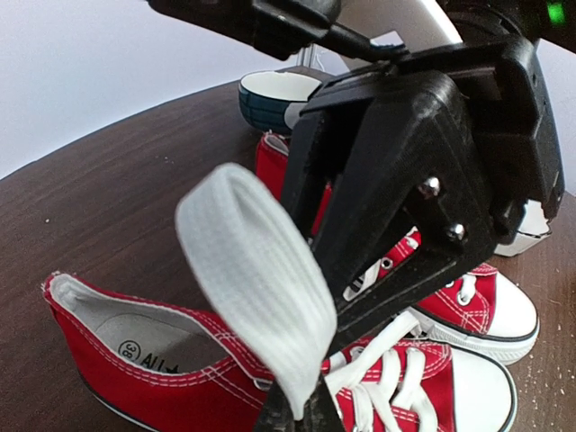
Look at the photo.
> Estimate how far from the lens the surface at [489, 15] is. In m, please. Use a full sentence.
The depth of the surface at [489, 15] is 0.089 m.
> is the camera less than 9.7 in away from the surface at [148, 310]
Yes.
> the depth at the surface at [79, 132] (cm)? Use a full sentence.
The z-distance from the camera to the surface at [79, 132] is 33.6 cm.
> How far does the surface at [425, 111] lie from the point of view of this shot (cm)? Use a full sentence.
Seen from the camera, the surface at [425, 111] lies at a depth of 6.3 cm.
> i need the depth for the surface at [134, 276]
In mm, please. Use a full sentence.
From the lens, the surface at [134, 276] is about 197 mm away.
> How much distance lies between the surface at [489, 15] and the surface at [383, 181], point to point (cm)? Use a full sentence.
The distance of the surface at [489, 15] from the surface at [383, 181] is about 10.2 cm.
